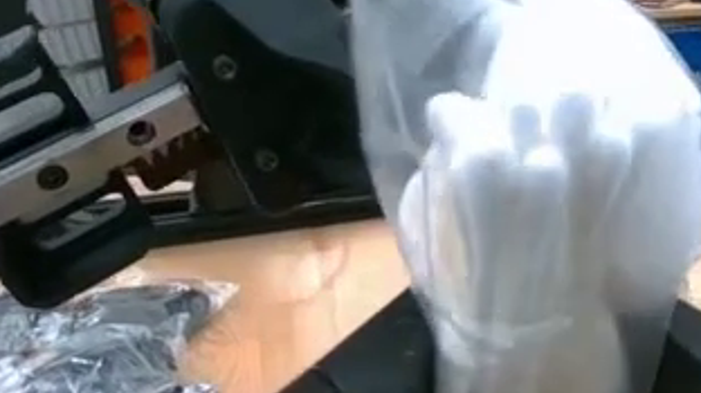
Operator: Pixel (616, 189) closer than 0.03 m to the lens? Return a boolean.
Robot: false
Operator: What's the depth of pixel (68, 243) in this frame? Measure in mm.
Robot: 183
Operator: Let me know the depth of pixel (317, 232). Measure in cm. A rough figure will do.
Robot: 61
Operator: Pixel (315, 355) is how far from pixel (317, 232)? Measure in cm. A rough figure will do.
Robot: 18
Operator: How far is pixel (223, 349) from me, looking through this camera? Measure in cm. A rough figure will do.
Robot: 46
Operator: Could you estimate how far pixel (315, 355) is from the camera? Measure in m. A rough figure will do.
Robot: 0.45
